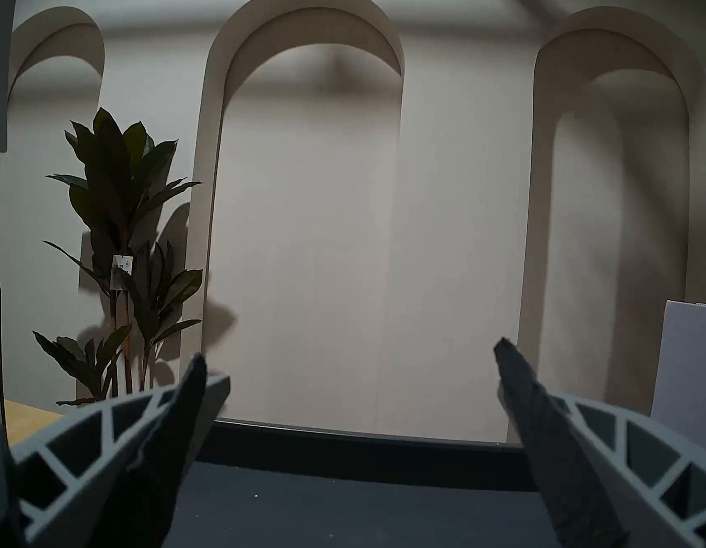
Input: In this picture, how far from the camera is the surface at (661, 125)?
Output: Approx. 5.1 ft
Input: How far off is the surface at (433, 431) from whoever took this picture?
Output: Approx. 4.9 ft
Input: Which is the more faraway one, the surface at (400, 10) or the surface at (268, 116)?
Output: The surface at (268, 116)
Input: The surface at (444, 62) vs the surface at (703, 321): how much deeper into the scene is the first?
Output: Approx. 4.0 ft
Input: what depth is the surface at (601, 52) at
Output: Approx. 5.2 ft
